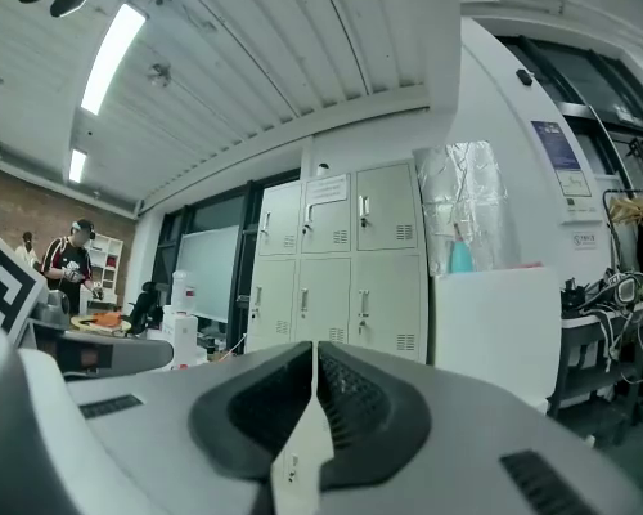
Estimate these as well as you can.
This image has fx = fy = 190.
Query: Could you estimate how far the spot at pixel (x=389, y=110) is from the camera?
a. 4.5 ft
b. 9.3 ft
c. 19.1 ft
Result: a
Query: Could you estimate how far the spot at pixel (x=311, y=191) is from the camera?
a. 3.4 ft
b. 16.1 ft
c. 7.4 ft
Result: a
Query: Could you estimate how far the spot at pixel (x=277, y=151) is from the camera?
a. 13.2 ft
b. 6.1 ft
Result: b
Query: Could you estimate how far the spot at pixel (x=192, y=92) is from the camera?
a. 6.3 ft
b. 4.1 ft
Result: b
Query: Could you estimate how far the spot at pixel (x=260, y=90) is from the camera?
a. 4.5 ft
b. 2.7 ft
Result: a
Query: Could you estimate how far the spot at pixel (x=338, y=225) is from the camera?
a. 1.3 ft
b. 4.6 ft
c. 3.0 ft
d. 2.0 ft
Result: c
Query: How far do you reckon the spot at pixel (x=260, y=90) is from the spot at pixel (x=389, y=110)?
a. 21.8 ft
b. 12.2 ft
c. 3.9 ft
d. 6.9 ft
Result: c
